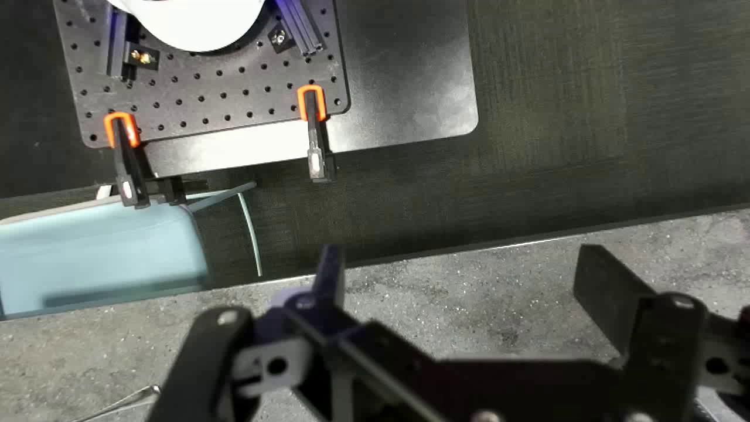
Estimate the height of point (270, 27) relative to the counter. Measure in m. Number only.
0.000

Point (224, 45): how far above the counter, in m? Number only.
0.025

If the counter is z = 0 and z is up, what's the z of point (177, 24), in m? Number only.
0.020

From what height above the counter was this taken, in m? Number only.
0.499

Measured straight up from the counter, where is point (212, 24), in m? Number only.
0.019

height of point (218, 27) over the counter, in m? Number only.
0.019

